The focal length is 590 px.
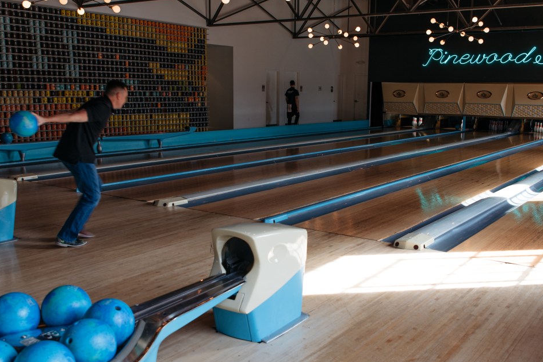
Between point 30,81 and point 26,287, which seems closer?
point 26,287

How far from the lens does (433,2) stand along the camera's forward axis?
14.6 m

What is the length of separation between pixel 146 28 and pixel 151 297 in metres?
9.28

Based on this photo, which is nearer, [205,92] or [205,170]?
[205,170]

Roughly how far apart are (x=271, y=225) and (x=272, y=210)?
2.76 metres

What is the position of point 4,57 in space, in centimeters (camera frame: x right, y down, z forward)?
(-415, -193, 949)

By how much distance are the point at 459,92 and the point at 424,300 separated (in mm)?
12560

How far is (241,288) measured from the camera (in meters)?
2.60

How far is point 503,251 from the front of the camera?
168 inches

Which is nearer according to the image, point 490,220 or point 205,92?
point 490,220

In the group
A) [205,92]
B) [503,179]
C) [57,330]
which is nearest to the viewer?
[57,330]

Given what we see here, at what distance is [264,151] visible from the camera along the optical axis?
1054 centimetres

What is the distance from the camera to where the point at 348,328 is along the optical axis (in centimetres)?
287

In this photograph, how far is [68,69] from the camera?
34.0 ft

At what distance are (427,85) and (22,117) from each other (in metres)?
13.2

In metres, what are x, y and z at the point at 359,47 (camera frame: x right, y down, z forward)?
(2.69, -4.04, 17.84)

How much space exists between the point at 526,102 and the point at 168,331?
44.9ft

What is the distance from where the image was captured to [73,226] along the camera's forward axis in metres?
4.24

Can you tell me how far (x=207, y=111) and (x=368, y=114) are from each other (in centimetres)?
511

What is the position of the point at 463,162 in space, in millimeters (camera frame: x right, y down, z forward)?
(3058, -287, 9209)

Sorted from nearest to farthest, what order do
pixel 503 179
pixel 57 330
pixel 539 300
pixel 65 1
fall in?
pixel 57 330, pixel 539 300, pixel 503 179, pixel 65 1

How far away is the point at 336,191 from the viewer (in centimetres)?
662

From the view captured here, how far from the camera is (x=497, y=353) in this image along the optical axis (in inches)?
101
